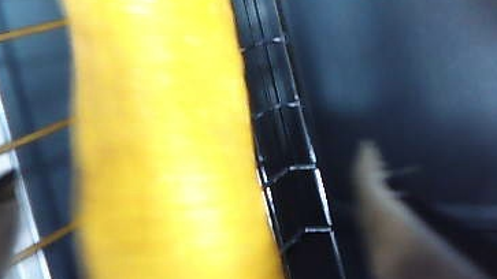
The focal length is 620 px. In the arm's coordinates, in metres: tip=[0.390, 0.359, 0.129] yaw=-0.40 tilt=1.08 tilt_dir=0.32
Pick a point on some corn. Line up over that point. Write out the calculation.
Corn: at (164, 152)
Where the gripper would land: (195, 185)
Error right in the image ≈ -0.013 m
Error up in the image ≈ 0.005 m
Image right, in the arm's axes = (cos(yaw), sin(yaw)) = (cos(-0.40), sin(-0.40)) = (0.921, -0.389)
Image up, in the arm's axes = (-sin(yaw), cos(yaw)) = (0.389, 0.921)
Move = error right * image right + error up * image up = -0.013 * (0.921, -0.389) + 0.005 * (0.389, 0.921) = (-0.010, 0.010) m
New position = tip + move = (0.390, 0.359) + (-0.010, 0.010) = (0.380, 0.369) m
Length of the move = sqrt((-0.010)^2 + 0.010^2) = 0.014 m
Already lined up (within 0.02 m)? 0.014 < 0.02, so yes
